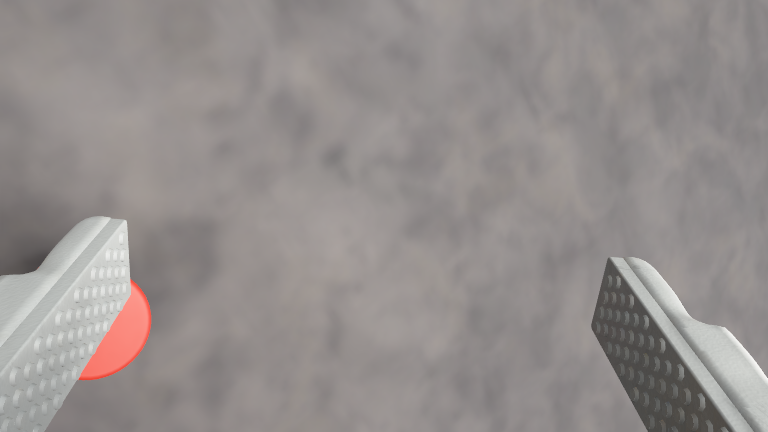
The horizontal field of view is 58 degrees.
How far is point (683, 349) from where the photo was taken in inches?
5.00

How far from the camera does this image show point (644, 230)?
0.484 m

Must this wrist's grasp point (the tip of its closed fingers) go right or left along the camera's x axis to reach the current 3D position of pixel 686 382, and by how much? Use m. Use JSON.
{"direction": "right", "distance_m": 0.057}

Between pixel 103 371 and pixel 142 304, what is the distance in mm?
24

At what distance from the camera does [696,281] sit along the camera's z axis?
1.702 feet

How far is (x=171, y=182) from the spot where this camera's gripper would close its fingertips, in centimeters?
18.3

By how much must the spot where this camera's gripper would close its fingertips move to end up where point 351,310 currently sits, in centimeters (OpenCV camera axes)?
(-1.4, 3.7, 20.9)

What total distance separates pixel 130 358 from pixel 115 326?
12 millimetres

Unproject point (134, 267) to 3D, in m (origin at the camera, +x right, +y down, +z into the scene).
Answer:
(-0.113, 0.023, 0.313)

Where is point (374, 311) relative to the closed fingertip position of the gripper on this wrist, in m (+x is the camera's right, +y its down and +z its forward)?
(-0.002, 0.039, 0.216)

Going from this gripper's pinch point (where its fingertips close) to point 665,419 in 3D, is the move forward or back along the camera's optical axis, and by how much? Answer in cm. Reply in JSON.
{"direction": "back", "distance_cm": 3.5}

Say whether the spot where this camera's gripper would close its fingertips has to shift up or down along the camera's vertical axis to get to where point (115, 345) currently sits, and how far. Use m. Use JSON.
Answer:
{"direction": "down", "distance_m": 0.027}

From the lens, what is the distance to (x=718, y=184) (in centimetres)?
52.1

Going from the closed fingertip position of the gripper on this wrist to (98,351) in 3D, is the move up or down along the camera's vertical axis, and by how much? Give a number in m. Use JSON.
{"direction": "down", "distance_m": 0.029}

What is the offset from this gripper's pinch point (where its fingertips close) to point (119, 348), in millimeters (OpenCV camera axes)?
(-81, 29, 58)

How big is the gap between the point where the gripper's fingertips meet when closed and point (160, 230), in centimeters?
18.3

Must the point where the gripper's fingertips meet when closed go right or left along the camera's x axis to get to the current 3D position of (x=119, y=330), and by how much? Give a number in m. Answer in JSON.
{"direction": "left", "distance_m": 0.081}

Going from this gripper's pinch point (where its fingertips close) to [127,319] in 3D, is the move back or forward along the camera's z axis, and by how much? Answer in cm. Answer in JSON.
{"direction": "forward", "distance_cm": 5.8}

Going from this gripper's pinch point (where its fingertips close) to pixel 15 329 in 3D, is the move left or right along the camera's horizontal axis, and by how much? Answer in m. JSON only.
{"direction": "left", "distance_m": 0.057}
